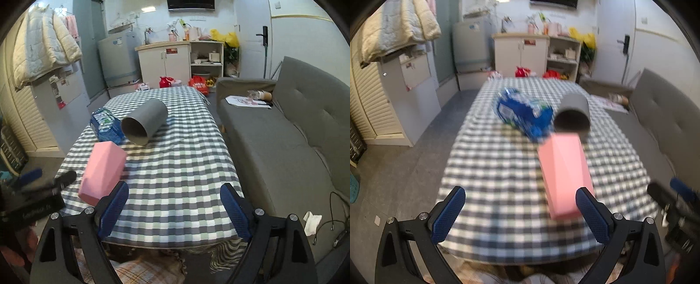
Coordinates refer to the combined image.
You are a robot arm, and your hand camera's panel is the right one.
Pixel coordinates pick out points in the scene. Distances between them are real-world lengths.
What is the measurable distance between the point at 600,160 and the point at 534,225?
164 mm

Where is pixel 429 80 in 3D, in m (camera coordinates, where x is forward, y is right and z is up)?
(1.022, -0.931, 0.715)

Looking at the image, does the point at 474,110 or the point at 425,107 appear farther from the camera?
the point at 425,107

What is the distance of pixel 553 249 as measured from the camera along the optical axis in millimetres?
120

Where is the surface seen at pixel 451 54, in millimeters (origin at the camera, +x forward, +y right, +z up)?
(1343, -947, 1325)

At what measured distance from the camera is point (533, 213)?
15.4 centimetres

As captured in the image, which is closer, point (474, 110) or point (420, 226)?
point (420, 226)

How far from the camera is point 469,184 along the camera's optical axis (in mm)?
182

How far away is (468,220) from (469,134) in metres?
0.16

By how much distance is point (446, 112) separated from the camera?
1.31 m

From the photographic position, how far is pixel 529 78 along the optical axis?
51.4cm

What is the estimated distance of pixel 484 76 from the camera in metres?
1.62

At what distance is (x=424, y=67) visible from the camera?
89.5 centimetres

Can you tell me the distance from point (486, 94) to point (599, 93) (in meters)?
0.97

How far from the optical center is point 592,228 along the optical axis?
0.236ft

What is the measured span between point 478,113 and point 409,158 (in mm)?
973

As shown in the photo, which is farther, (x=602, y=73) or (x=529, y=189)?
(x=602, y=73)
